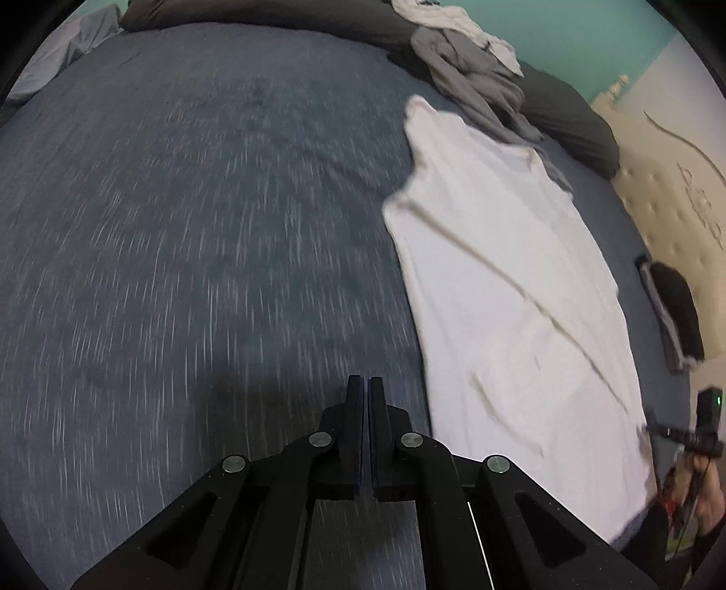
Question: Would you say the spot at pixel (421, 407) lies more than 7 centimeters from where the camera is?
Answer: Yes

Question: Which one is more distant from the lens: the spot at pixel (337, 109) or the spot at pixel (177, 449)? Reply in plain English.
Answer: The spot at pixel (337, 109), I'd say.

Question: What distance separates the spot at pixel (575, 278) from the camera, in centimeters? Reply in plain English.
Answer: Roughly 28.7 centimeters from the viewpoint.

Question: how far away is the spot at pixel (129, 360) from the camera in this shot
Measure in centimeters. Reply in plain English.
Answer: Close to 10.1 centimeters.

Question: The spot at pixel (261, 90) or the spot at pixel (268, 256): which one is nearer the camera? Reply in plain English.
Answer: It looks like the spot at pixel (268, 256) is nearer.

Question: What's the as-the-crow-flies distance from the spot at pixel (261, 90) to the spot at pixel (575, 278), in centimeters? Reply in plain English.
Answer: ~44.4 centimeters

